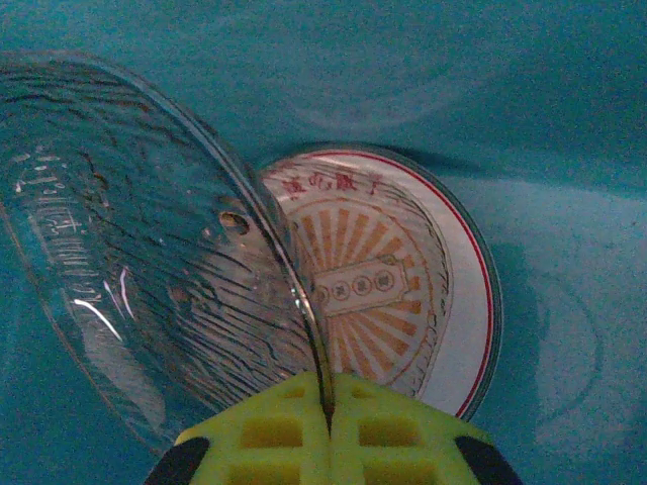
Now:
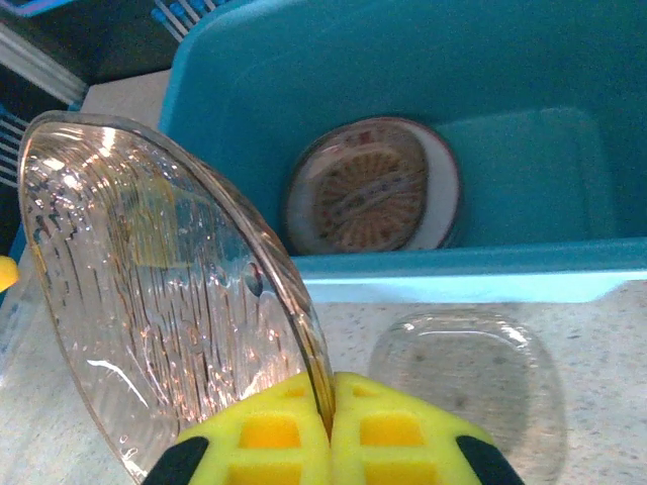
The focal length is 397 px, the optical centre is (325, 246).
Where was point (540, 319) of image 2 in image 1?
out of view
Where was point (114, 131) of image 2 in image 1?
moved
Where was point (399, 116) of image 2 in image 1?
[413, 154]
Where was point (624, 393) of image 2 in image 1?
out of view
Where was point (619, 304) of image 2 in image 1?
out of view
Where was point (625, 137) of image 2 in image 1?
out of view
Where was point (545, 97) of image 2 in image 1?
out of view
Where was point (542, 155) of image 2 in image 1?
out of view
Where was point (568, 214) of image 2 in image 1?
out of view
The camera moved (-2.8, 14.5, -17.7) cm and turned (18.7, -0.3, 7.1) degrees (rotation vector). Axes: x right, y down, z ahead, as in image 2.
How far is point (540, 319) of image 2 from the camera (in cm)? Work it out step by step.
Match in image 1: out of view, so can't triangulate
Depth by eye ≈ 30.9 cm
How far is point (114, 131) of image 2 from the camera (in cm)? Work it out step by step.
Match in image 1: it moved, so can't triangulate
Depth by eye ≈ 11.1 cm
